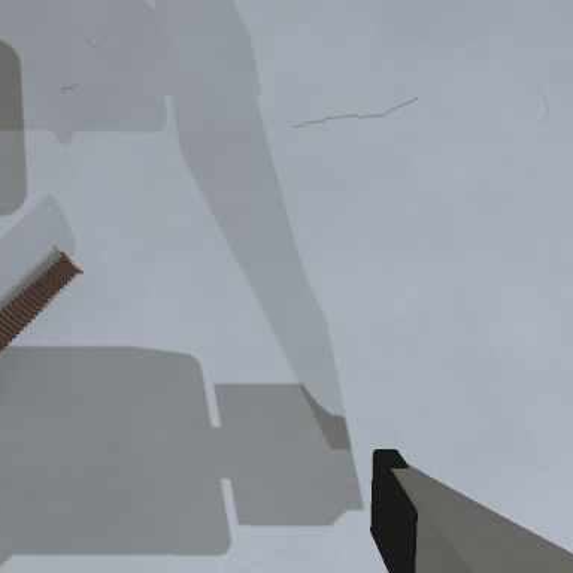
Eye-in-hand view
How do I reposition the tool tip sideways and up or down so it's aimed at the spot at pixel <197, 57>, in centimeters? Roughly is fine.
0 cm right; 10 cm up

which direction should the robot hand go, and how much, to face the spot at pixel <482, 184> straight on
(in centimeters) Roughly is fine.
8 cm right; 7 cm up

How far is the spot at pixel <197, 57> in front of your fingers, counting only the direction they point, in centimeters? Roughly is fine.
6 cm

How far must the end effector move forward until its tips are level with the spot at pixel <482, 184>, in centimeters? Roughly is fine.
4 cm

